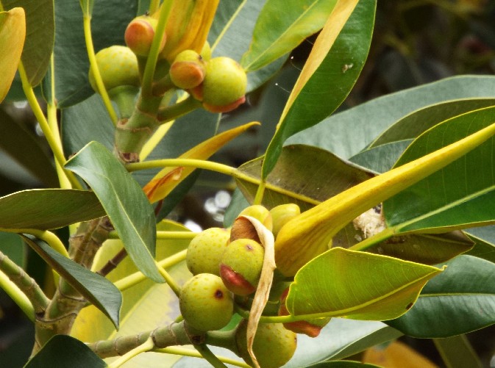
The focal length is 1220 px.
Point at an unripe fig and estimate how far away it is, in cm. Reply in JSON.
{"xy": [206, 302], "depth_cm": 38.9}
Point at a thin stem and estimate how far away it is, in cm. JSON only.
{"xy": [45, 125], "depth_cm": 45.3}
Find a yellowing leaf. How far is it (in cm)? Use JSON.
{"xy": [182, 173], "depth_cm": 47.3}
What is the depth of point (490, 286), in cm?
43.2
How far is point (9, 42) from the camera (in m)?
0.388
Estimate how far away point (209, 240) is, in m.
0.399
